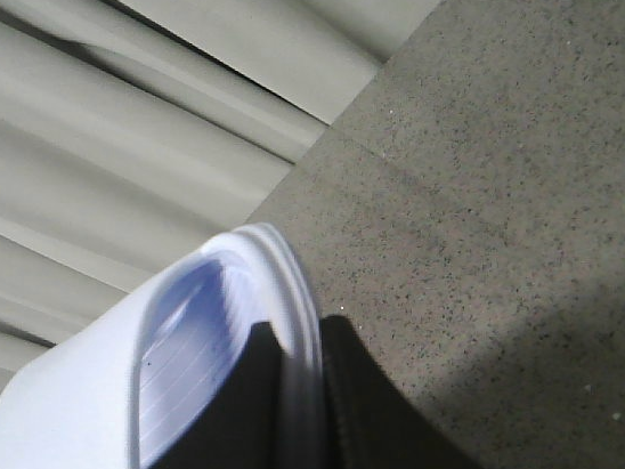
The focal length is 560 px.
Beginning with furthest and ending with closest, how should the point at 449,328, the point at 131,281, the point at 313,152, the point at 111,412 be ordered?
1. the point at 131,281
2. the point at 313,152
3. the point at 449,328
4. the point at 111,412

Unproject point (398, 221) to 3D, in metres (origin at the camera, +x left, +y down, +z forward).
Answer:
(-0.068, -0.010, 0.441)

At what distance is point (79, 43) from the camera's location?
1.993 ft

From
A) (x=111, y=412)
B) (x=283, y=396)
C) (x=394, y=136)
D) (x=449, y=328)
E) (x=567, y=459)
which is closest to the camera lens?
(x=283, y=396)

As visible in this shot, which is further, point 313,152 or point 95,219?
point 95,219

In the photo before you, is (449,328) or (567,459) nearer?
(567,459)

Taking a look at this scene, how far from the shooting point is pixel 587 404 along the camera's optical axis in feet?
0.831

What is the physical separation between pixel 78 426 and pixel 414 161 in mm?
358

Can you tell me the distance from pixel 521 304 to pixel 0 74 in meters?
0.590

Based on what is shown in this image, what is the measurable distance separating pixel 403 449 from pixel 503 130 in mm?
345

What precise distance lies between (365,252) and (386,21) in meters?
0.268

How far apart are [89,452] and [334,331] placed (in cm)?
7.8

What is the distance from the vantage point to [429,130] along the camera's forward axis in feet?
1.508

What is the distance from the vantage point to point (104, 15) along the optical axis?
1.842 feet

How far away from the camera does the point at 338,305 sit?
466 mm

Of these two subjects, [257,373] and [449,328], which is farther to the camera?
[449,328]

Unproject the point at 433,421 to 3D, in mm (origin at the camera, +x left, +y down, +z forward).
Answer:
(-69, 106, 325)

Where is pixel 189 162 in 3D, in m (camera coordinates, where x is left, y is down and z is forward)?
(0.155, -0.091, 0.701)

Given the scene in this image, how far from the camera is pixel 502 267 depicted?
32.9cm

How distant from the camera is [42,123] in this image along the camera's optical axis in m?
0.689

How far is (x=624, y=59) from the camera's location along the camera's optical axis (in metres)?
0.317

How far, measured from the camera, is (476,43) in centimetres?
45.5

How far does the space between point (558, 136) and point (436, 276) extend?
0.115 m
